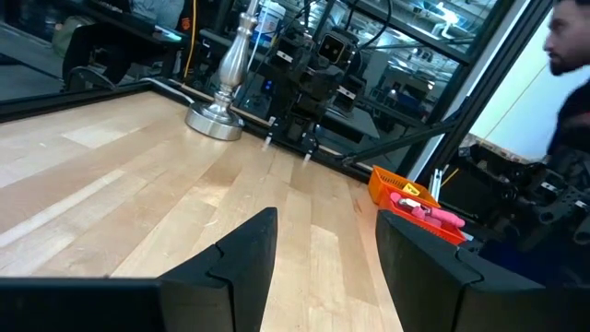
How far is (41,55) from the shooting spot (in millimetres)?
2996

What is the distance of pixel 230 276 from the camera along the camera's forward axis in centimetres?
6.0

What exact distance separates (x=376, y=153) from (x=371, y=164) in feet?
0.21

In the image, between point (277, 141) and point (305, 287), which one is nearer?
point (305, 287)

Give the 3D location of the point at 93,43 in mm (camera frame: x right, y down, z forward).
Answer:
(-1497, -919, 2164)

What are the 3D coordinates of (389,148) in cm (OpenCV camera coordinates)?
(23.5, -5.4, 76.4)

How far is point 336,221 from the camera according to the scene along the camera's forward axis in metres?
0.53

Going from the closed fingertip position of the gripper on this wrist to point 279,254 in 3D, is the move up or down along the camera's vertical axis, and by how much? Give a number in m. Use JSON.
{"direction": "down", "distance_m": 0.089}

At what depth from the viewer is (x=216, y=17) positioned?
1.16 metres

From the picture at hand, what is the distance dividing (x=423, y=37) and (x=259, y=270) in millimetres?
4172

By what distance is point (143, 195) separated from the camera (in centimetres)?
37.0

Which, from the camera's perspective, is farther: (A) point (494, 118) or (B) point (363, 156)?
(A) point (494, 118)

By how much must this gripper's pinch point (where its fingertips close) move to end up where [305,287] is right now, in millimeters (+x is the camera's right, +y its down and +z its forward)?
(-1, 118, 237)

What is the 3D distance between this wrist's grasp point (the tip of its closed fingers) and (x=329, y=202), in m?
0.48

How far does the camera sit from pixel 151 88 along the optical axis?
0.73 metres

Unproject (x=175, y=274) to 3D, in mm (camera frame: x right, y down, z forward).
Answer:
(-25, 22, 61)

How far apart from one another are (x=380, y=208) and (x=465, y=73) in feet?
11.90

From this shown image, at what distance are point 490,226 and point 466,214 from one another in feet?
0.22

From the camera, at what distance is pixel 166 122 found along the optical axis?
0.60 metres

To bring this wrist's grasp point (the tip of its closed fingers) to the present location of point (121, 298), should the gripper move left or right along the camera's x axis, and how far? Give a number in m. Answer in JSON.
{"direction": "left", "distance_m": 0.031}

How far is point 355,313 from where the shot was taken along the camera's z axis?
34.3 cm

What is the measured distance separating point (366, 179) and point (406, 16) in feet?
11.65

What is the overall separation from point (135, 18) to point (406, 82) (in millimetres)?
3040

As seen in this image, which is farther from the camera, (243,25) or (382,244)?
(243,25)

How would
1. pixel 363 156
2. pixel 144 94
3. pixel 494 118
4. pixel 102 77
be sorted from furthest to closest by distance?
pixel 494 118
pixel 363 156
pixel 144 94
pixel 102 77

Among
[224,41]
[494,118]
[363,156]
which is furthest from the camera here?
[494,118]

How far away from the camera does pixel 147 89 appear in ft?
2.35
